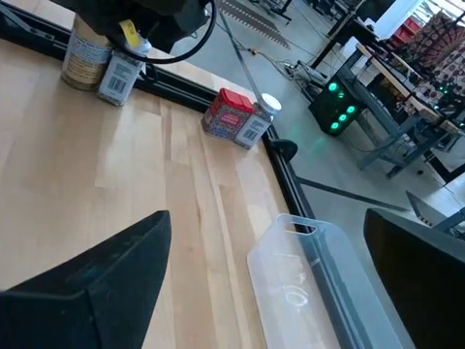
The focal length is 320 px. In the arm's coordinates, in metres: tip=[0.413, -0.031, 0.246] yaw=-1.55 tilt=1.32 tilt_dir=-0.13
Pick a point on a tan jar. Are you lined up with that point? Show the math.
Tan jar: at (82, 56)
Going straight down, the gripper lands: below the picture
Gap right in the picture ~ -0.169 m
Gap up in the picture ~ 0.380 m
Picture right, in the arm's axes = (cos(yaw), sin(yaw)) = (cos(-1.55), sin(-1.55)) = (0.021, -1.000)
Picture up, in the arm's axes = (-sin(yaw), cos(yaw)) = (1.000, 0.021)
Move = gap right * picture right + gap up * picture up = -0.169 * (0.021, -1.000) + 0.380 * (1.000, 0.021) = (0.376, 0.177) m
Target = tip + move = (0.413, -0.031) + (0.376, 0.177) = (0.789, 0.146) m
Distance to move = sqrt(0.376**2 + 0.177**2) = 0.416 m
Lined up (within 0.02 m)? 0.416 >= 0.02, so no
